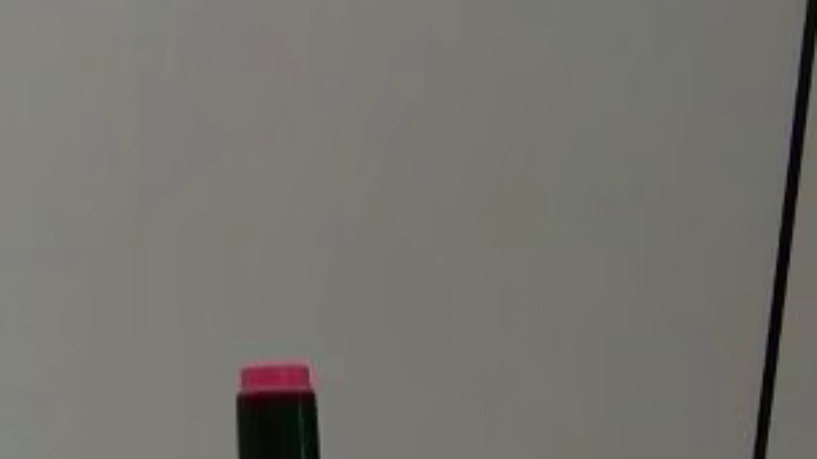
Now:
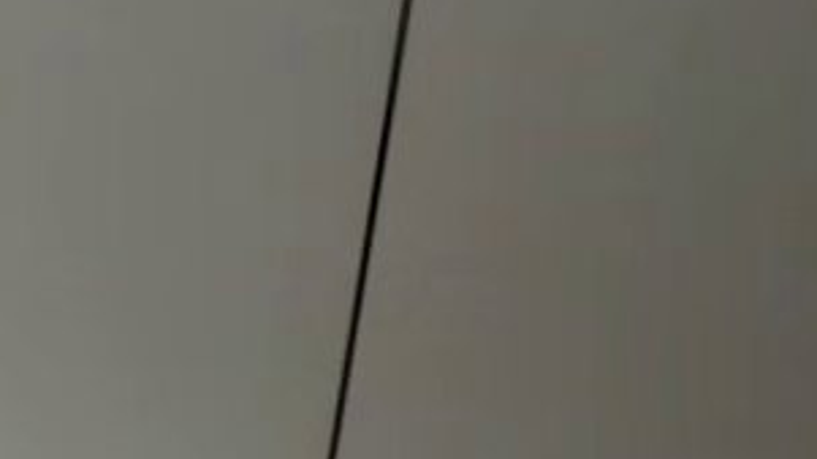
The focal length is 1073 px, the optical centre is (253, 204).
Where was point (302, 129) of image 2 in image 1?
[594, 231]
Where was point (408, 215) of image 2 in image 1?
[731, 338]
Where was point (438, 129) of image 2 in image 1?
[768, 224]
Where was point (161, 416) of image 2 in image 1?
out of view
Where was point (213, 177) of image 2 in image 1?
[478, 297]
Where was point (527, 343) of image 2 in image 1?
out of view
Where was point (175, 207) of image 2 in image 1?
[429, 337]
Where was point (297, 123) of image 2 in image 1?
[587, 224]
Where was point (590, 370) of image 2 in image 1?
out of view
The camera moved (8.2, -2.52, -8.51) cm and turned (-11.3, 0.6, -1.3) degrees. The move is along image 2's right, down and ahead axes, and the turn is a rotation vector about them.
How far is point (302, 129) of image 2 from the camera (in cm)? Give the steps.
Same point in image 1: (594, 231)
Lens distortion: small
Without the rotation = (594, 231) rotated by (11.3, -0.6, 1.3) degrees = (588, 26)
Disparity in x = 588 − 302 = 286 px
Pixels from centre = 588 − 253 = 335 px
Depth = (focal length × move right − pixels from centre × move ahead) / disparity = (1073 × 8.2 − 335 × (-8.51)) / 286 = (8798.6 − (-2850.85)) / 286 = 11649.45 / 286 = 40.7 cm
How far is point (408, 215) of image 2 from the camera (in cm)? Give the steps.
Same point in image 1: (731, 338)
Lens distortion: small
Without the rotation = (731, 338) rotated by (11.3, -0.6, 1.3) degrees = (714, 136)
Disparity in x = 714 − 408 = 306 px
Pixels from centre = 714 − 253 = 461 px
Depth = (focal length × move right − pixels from centre × move ahead) / disparity = (1073 × 8.2 − 461 × (-8.51)) / 306 = (8798.6 − (-3923.11)) / 306 = 12721.71 / 306 = 41.6 cm
